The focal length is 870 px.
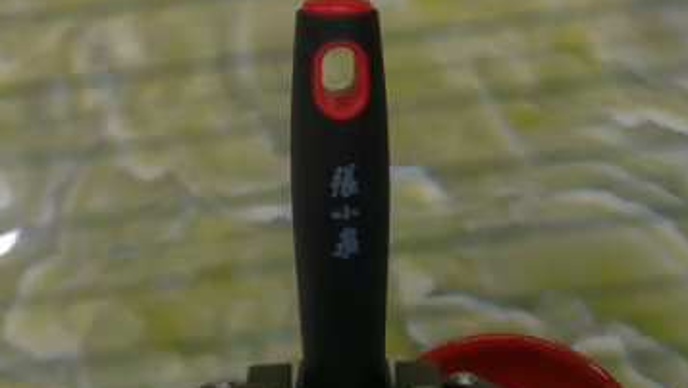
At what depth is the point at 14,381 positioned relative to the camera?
1.711 feet

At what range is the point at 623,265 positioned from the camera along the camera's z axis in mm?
499

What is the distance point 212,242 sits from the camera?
508 mm

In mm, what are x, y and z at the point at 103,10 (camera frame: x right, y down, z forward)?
(-138, -105, 497)

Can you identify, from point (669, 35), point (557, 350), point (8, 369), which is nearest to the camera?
point (557, 350)

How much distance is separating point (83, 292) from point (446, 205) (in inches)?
8.50

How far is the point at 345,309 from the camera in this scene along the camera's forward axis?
15.0cm

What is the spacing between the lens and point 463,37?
19.24 inches

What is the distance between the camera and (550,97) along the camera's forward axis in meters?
0.490

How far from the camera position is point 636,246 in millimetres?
497

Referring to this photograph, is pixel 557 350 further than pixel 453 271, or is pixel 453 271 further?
pixel 453 271

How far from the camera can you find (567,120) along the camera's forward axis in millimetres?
491

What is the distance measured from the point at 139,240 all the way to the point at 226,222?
0.051m

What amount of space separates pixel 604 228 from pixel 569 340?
67 mm

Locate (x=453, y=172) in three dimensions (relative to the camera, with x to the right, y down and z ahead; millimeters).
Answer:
(63, -12, 497)

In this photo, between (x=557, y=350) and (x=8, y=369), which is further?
(x=8, y=369)

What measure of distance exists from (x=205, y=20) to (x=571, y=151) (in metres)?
0.222

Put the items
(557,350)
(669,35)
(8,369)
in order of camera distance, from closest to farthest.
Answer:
(557,350) < (669,35) < (8,369)

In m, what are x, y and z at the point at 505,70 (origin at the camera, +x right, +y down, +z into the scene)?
(0.092, -0.070, 0.489)

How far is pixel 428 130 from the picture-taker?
19.50 inches

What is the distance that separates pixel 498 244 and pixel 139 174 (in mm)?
210

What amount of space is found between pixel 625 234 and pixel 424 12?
0.170 meters
